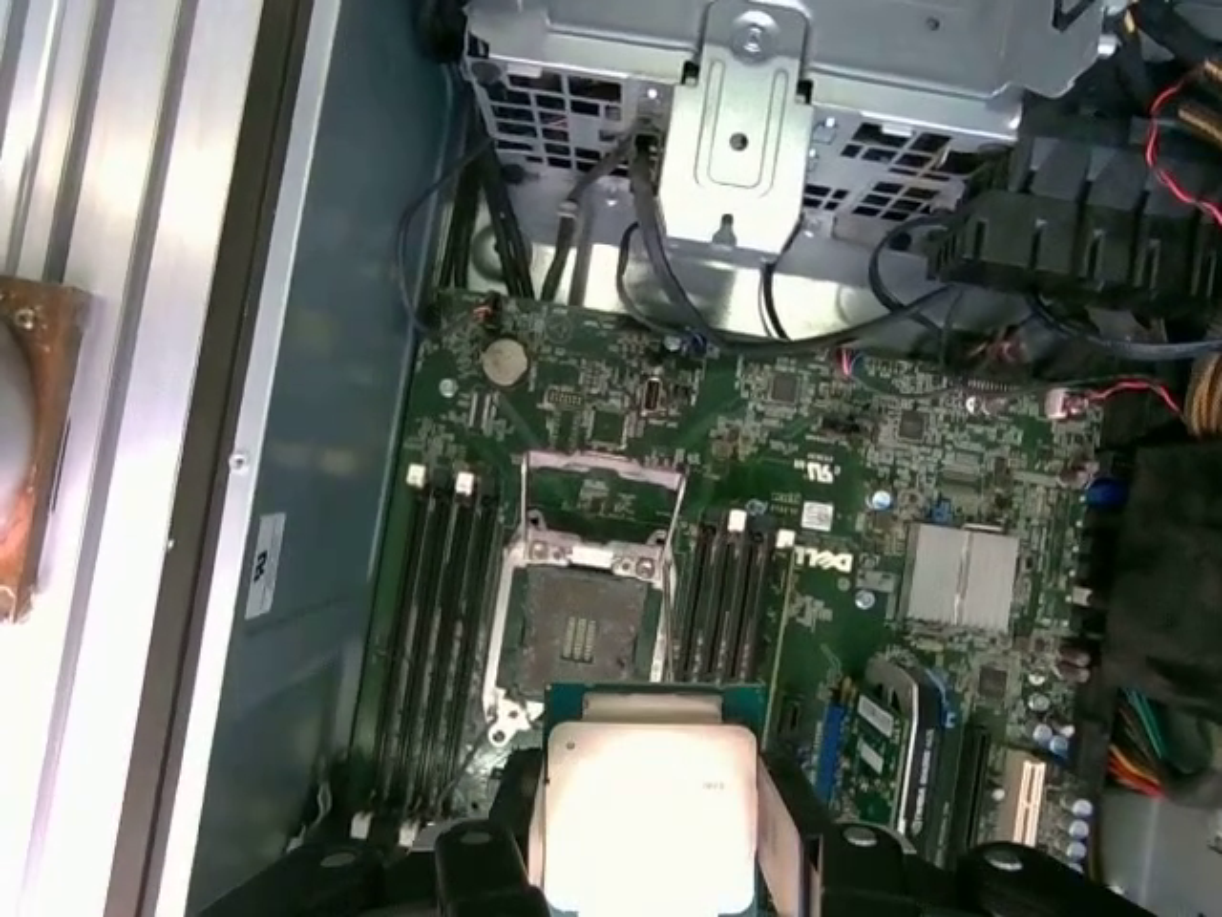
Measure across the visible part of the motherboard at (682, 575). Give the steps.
Real span ≈ 30.2 cm
Edges: (384, 552), (1070, 607)
Span in pixels = √((1070 − 384)² + (607 − 552)²) = 688 px
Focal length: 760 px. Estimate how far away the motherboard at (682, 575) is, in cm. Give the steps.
Distance from the camera = focal length × real span / span in pixels = 760 × 30.2 / 688 = 33.4 cm
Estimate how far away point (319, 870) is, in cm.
10.2
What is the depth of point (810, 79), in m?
0.257
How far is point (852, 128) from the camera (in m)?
0.268
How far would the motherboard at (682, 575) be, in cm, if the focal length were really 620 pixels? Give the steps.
Distance from the camera = focal length × real span / span in pixels = 620 × 30.2 / 688 = 27.2 cm
